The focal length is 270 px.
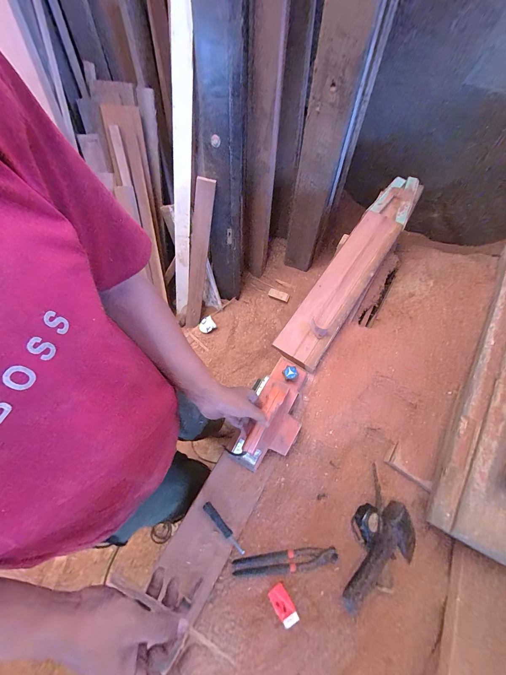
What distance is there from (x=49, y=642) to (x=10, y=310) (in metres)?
0.318

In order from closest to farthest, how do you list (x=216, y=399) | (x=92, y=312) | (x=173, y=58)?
(x=92, y=312)
(x=216, y=399)
(x=173, y=58)

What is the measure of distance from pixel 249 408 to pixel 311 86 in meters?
1.172

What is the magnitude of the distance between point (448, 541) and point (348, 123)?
1333mm

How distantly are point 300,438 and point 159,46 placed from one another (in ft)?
5.084

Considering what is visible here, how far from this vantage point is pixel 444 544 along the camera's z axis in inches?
23.51

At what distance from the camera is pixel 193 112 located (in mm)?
977

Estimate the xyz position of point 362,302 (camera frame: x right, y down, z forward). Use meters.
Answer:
(0.362, -0.115, 0.906)

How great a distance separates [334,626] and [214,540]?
29.8cm

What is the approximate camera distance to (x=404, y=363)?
0.715 m

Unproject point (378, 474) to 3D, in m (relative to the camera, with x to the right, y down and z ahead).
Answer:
(0.309, 0.335, 0.669)

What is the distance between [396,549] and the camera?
2.028 ft

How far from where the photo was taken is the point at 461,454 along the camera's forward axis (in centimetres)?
52.7

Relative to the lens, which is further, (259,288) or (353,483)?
(259,288)

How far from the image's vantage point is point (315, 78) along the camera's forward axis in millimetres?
953

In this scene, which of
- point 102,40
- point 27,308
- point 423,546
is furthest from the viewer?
point 102,40

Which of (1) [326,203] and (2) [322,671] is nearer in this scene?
(2) [322,671]

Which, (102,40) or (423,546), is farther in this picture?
(102,40)

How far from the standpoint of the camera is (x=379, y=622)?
22.34 inches

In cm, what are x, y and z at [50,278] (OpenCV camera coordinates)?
(-14.1, -4.1, 19.0)

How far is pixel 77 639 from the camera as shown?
0.846 ft

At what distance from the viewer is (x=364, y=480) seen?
0.675 meters

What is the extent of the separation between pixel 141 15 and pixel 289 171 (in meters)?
0.811
